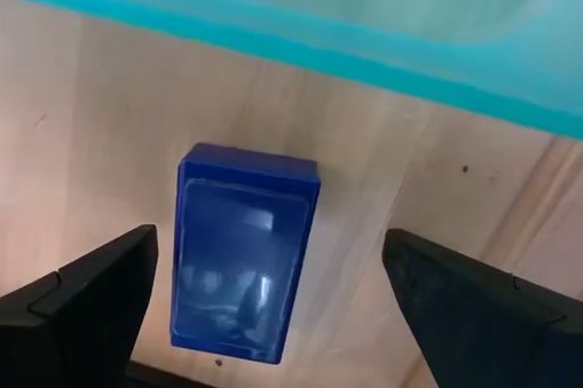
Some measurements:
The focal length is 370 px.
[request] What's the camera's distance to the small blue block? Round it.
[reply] 10 cm
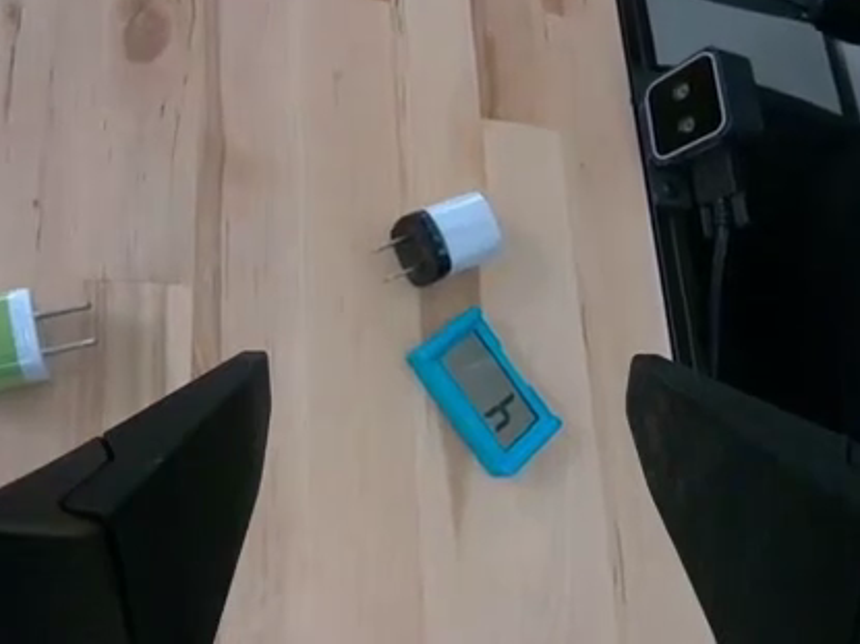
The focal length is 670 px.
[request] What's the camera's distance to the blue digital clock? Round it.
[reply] 28 cm
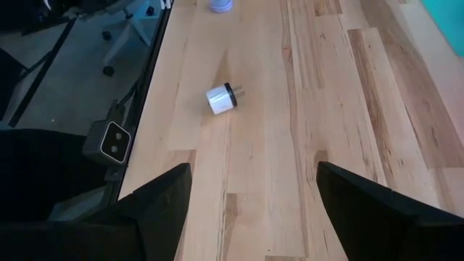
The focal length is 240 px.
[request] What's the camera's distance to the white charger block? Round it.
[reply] 31 cm
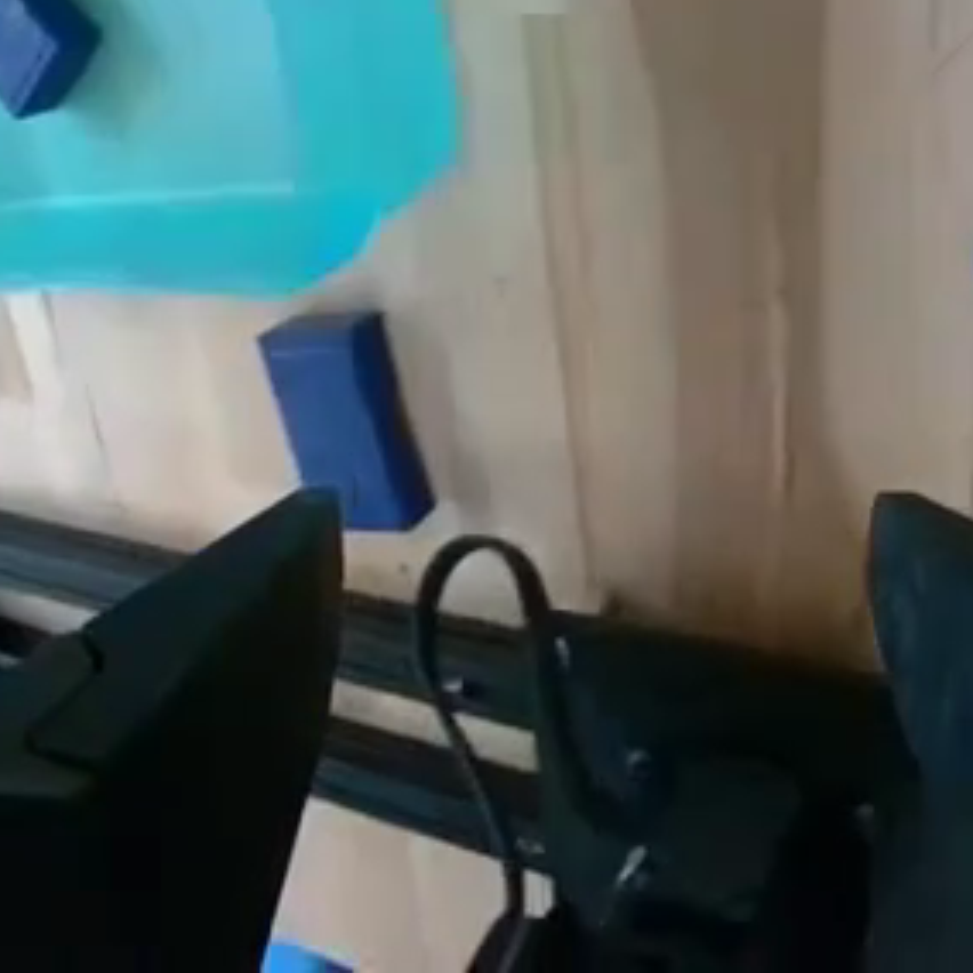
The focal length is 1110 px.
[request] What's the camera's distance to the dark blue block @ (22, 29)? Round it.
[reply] 31 cm
